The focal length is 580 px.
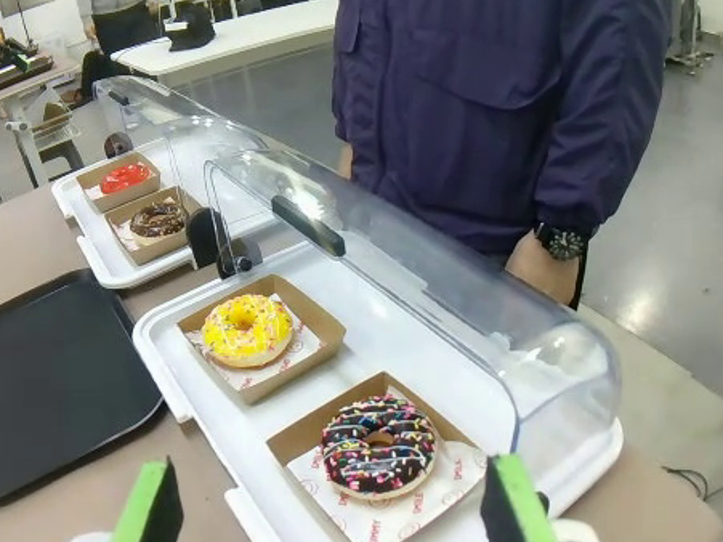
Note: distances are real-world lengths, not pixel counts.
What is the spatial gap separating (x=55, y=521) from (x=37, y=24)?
5515mm

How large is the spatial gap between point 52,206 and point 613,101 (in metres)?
0.933

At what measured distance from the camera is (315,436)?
0.485m

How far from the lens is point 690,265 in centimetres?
192.0

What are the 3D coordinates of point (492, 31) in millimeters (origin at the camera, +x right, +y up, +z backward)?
(142, 253, -568)

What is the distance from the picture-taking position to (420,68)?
645mm

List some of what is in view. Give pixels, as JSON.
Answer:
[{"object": "watch", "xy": [563, 238]}]

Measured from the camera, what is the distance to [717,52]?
4166 mm

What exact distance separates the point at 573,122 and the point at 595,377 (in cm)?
31.3

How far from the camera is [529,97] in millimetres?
572

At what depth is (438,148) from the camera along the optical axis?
0.672m

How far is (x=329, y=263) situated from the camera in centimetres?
71.6

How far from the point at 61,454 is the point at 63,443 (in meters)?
0.014

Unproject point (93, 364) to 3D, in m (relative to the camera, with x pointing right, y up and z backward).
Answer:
(-0.304, -0.106, -0.604)

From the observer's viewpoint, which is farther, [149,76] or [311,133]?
[311,133]

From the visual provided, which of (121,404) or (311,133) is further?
(311,133)

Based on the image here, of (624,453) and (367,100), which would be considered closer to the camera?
(624,453)

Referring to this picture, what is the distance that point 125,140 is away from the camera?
1.030 meters
